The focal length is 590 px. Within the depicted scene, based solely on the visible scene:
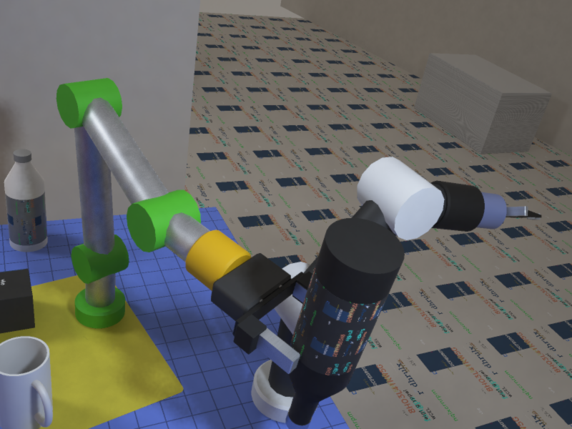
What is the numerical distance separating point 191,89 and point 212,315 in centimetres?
68.1

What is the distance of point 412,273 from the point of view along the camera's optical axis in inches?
93.83

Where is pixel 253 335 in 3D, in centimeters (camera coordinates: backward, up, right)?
(-61.7, -12.6, -3.4)

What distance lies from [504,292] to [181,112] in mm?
1525

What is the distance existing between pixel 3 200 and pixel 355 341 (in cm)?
118.9

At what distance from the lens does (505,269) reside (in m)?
2.523

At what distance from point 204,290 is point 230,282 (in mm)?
482

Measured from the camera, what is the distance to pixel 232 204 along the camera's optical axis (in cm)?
262.1

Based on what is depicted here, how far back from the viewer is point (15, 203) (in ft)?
3.580

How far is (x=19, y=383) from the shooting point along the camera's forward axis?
2.506 feet

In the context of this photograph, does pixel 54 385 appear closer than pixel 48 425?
No

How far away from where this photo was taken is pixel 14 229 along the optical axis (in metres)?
1.123

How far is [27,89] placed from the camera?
136.0 centimetres

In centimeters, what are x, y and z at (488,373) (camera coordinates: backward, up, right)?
(-195.6, -52.3, 66.7)

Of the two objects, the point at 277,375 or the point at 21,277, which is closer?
the point at 277,375

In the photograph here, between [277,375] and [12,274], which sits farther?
[12,274]

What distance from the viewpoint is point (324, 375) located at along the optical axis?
61.5 cm

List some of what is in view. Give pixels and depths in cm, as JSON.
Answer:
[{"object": "mug", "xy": [26, 386], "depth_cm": 77.1}, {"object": "bottle", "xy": [26, 204], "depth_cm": 109.5}]
